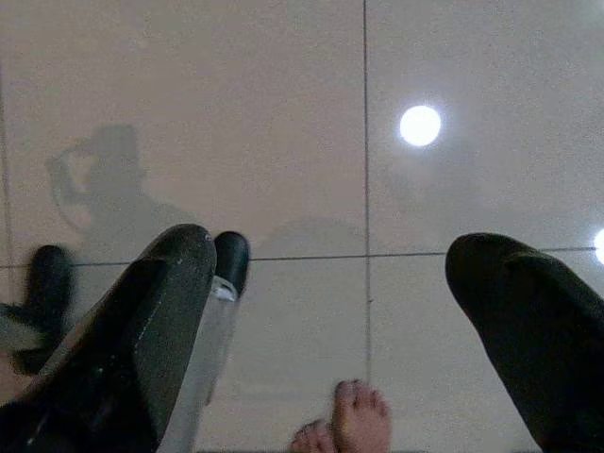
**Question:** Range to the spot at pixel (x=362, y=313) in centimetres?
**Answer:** 62.0 centimetres.

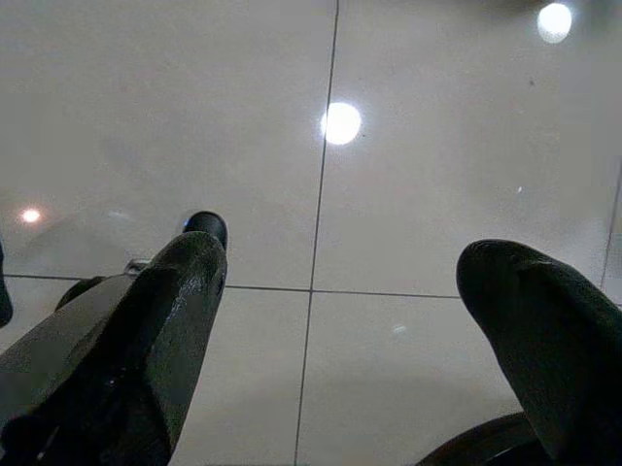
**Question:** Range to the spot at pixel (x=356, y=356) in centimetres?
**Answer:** 68.5 centimetres.

